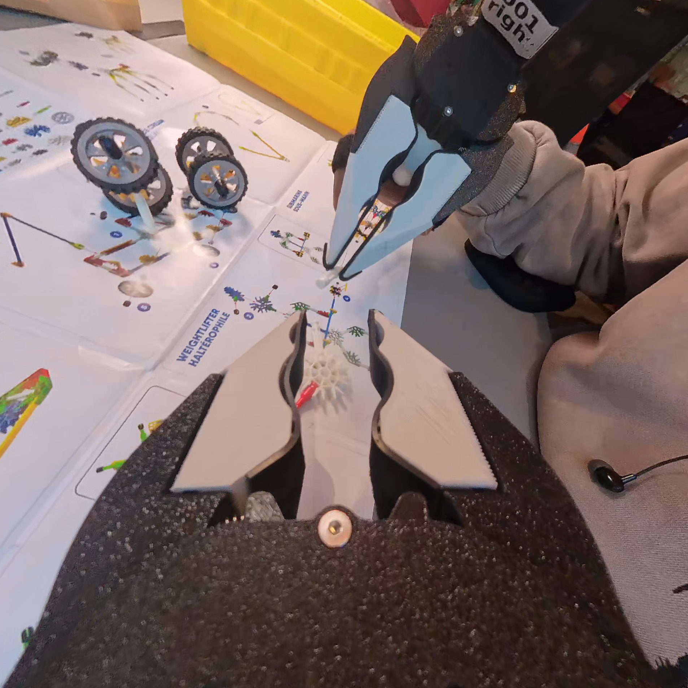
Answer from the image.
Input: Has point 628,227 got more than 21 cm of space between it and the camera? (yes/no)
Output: Yes
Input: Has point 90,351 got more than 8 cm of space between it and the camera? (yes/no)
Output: Yes
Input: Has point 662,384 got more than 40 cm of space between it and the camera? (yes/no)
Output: No
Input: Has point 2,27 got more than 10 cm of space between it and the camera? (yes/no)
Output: Yes
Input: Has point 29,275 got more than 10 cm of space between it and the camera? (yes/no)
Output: Yes
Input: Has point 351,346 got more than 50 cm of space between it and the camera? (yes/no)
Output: No
